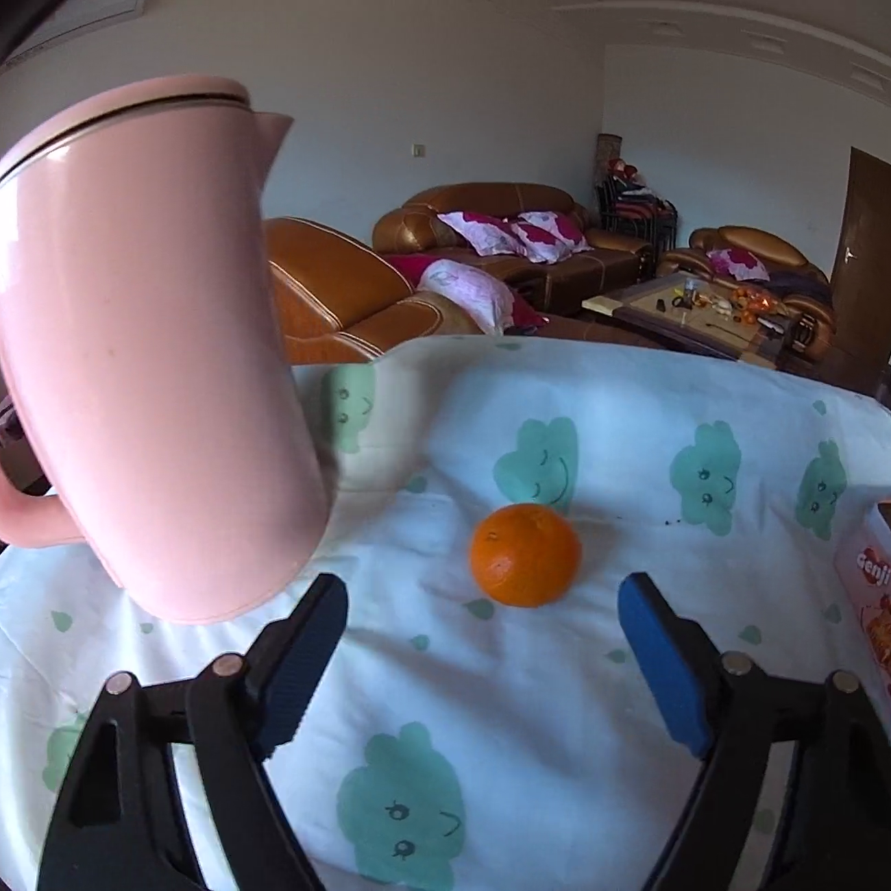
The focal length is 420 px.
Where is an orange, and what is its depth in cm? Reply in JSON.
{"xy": [526, 556], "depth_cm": 16.2}
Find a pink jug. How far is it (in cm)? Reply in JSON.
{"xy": [145, 357], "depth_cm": 9.5}
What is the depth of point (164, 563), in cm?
13.3
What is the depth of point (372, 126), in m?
1.757
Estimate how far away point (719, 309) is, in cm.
161.8
